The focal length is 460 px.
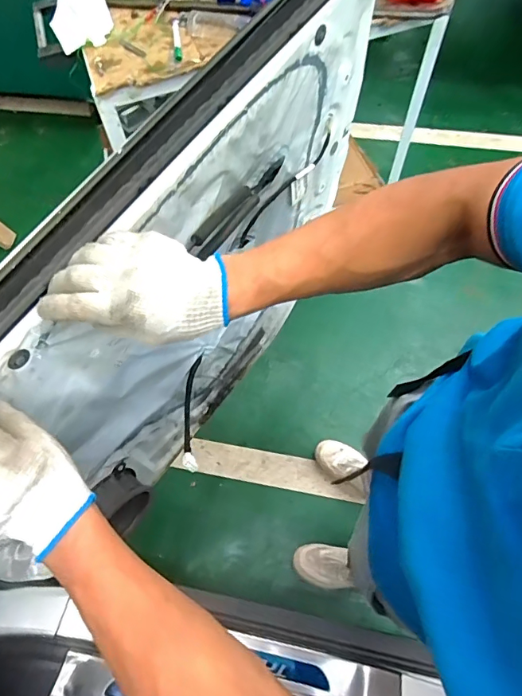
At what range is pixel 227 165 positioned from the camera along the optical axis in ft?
1.776

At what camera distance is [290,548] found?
1356 mm

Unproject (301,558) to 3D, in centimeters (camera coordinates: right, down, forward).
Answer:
(11.0, 57.7, 130.3)

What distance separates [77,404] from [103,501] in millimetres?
299

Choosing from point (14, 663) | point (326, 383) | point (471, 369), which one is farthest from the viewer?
point (326, 383)

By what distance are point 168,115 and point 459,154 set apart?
6.543 ft

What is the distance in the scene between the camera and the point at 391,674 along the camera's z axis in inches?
33.83

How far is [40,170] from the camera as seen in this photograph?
2152mm

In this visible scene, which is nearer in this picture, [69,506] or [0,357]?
[69,506]

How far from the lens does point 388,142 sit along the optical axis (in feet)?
6.811

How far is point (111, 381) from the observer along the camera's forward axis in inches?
23.63

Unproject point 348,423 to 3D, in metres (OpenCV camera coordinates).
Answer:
(0.273, 0.236, 1.487)

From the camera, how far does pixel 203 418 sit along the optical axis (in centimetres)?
102.1

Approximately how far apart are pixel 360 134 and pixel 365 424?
1.355 m

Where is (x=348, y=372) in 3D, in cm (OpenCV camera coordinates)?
(28.9, 7.9, 157.1)

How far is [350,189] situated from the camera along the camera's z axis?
1.775m

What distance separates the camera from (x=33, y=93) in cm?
205.8

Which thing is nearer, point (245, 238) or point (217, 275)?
point (217, 275)

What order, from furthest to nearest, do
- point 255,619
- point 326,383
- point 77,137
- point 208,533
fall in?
point 77,137
point 326,383
point 208,533
point 255,619

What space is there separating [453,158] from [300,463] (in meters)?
1.553

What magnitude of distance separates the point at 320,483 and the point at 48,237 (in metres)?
1.181

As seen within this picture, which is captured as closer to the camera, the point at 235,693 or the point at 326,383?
the point at 235,693

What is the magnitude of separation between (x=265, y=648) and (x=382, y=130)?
2.021 metres
